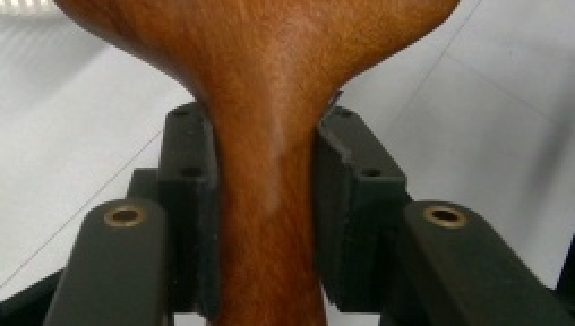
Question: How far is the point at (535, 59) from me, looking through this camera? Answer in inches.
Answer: Approx. 13.5 inches

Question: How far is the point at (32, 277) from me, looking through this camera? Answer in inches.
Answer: Approx. 7.5 inches

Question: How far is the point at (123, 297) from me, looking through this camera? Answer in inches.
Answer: Approx. 2.3 inches

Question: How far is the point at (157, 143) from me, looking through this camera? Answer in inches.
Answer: Approx. 9.3 inches

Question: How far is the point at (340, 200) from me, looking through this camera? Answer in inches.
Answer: Approx. 3.3 inches

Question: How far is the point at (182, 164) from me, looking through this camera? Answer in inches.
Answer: Approx. 3.3 inches

